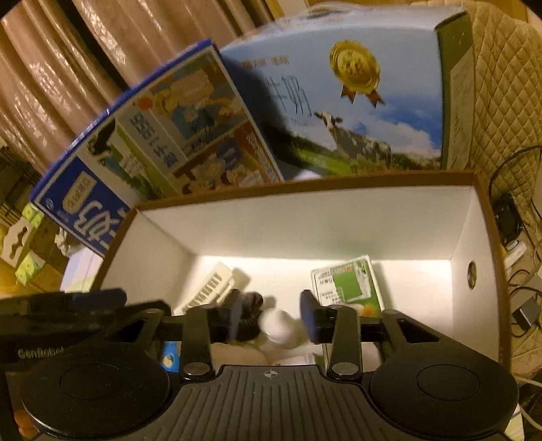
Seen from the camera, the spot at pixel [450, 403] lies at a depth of 37 mm.
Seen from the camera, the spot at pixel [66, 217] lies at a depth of 240 mm.
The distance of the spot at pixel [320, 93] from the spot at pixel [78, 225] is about 319 mm.
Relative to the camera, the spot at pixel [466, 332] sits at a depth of 134 mm.
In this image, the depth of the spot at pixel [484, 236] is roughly 112 mm.
